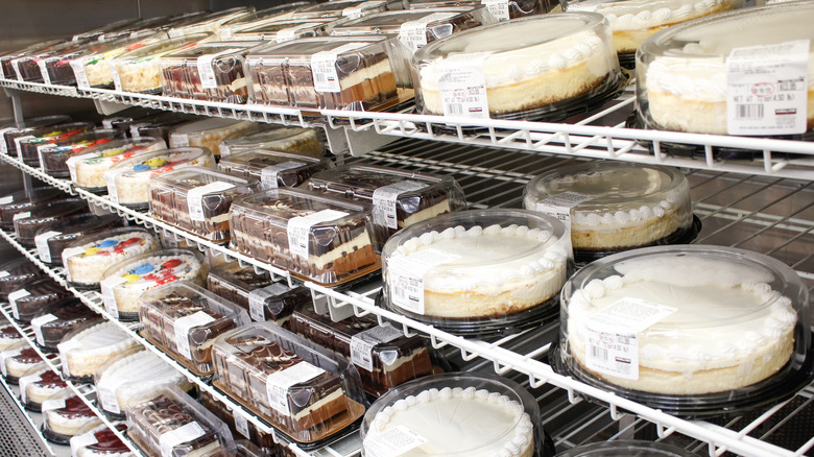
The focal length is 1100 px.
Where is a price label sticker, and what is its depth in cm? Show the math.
Pixel: (768, 89)
Edges: (750, 134), (786, 42)
Span in the image = √((786 − 750)² + (134 − 42)²) = 99 px
Physical span ≈ 9.4 cm
Depth = focal length × physical span ÷ span in the image = 1100 × 9.4 ÷ 99 = 104.4 cm
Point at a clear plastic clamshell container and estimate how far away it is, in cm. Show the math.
Pixel: (688, 329)
Edges: (560, 318), (809, 337)
Span in the image = √((809 − 560)² + (337 − 318)²) = 250 px
Physical span ≈ 27.8 cm
Depth = focal length × physical span ÷ span in the image = 1100 × 27.8 ÷ 250 = 122.3 cm
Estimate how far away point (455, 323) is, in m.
1.430
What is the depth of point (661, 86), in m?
1.173
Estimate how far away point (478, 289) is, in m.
1.424
